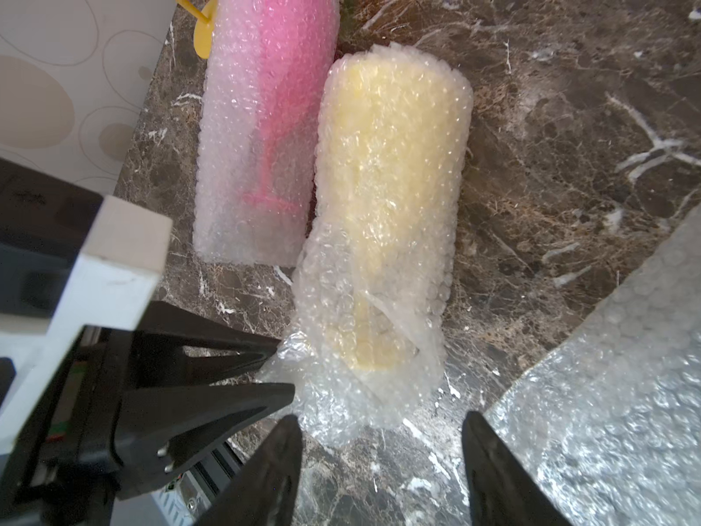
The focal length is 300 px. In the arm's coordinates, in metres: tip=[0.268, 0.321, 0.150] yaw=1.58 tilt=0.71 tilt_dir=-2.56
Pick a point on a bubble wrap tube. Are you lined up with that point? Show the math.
Bubble wrap tube: at (360, 357)
Where the gripper would land if it went straight down: (460, 355)
Offset right in the image ≈ -0.044 m
Offset up in the image ≈ 0.007 m
Image right, in the arm's axes = (cos(yaw), sin(yaw)) = (cos(1.58), sin(1.58)) = (-0.009, 1.000)
Image up, in the arm's axes = (-sin(yaw), cos(yaw)) = (-1.000, -0.009)
Move = offset right × image right + offset up × image up = -0.044 × (-0.009, 1.000) + 0.007 × (-1.000, -0.009) = (-0.007, -0.044) m
New position = tip + move = (0.268, 0.321) + (-0.007, -0.044) = (0.261, 0.277) m
Length of the move = √((-0.007)² + (-0.044)²) = 0.045 m
Lined up (within 0.02 m)? 0.045 ≥ 0.02, so no
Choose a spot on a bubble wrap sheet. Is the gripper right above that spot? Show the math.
Bubble wrap sheet: at (652, 424)
Where the gripper would land if it went straight down: (460, 355)
Offset right in the image ≈ 0.107 m
Offset up in the image ≈ -0.026 m
Image right, in the arm's axes = (cos(yaw), sin(yaw)) = (cos(1.58), sin(1.58)) = (-0.009, 1.000)
Image up, in the arm's axes = (-sin(yaw), cos(yaw)) = (-1.000, -0.009)
Move = offset right × image right + offset up × image up = 0.107 × (-0.009, 1.000) + (-0.026) × (-1.000, -0.009) = (0.025, 0.107) m
New position = tip + move = (0.268, 0.321) + (0.025, 0.107) = (0.293, 0.428) m
Length of the move = √(0.025² + 0.107²) = 0.110 m
Lined up (within 0.02 m)? 0.110 ≥ 0.02, so no
